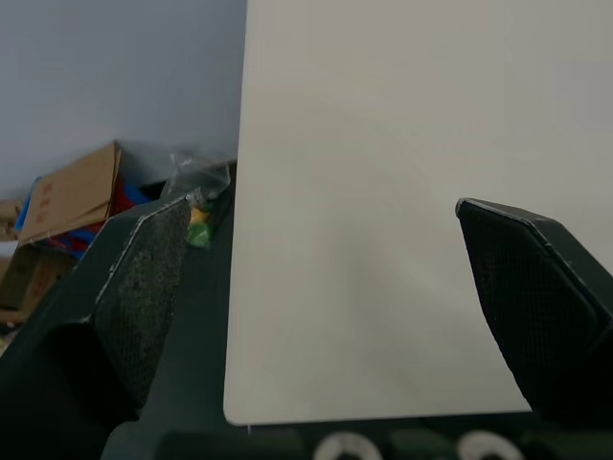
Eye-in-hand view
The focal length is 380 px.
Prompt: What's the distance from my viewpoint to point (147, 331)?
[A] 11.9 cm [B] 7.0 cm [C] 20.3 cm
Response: B

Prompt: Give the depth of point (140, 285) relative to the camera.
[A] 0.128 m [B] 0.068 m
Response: B

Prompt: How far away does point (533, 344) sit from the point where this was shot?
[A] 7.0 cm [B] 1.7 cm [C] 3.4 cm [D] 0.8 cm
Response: A

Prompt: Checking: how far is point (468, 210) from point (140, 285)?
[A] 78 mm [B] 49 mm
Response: A

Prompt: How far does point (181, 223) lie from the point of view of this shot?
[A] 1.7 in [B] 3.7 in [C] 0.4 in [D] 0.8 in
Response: B

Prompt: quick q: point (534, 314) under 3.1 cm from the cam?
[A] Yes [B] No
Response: B

